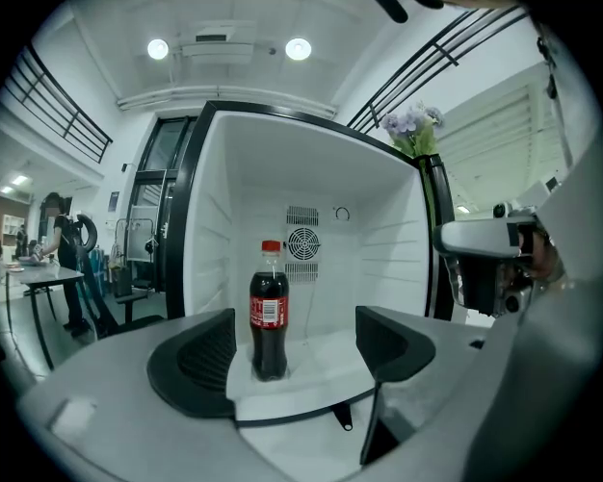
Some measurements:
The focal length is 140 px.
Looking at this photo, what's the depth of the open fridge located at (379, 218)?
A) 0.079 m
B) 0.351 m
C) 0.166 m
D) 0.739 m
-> B)
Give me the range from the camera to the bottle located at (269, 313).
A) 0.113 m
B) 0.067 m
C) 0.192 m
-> C)
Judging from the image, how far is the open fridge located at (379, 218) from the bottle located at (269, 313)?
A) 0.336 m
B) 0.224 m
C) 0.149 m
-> A)
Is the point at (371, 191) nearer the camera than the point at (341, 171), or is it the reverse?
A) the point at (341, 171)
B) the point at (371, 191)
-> A)
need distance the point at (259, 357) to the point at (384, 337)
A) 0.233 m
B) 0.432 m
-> A)
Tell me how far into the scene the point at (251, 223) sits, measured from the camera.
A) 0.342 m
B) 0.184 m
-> A)
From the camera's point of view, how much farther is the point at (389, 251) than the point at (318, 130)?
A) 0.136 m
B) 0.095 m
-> A)
